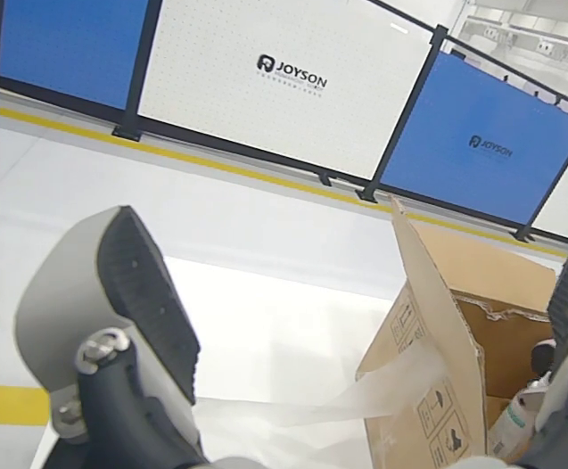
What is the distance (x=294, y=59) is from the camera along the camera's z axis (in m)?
2.361

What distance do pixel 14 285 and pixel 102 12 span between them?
1462 mm

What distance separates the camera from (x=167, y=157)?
2.423m

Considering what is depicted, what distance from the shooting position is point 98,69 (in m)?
2.298

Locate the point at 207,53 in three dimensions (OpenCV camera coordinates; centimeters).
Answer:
(-40.7, -96.5, 230.3)

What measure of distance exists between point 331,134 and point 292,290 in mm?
2116

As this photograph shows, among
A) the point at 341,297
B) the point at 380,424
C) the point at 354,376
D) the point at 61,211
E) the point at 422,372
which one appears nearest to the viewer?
the point at 422,372

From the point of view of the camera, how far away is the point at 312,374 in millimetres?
542

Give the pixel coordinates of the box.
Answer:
(438, 314)

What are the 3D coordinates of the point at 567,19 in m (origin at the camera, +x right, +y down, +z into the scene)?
(5.083, -3.929, 6.750)

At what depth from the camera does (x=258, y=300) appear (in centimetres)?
63.2

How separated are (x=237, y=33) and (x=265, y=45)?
15.6 centimetres

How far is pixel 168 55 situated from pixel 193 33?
17.7cm

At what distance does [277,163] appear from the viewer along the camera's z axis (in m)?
2.735

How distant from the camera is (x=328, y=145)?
269.7 cm

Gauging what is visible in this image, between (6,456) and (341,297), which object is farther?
(6,456)

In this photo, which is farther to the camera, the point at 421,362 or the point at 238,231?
the point at 238,231

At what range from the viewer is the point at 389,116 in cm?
261.5
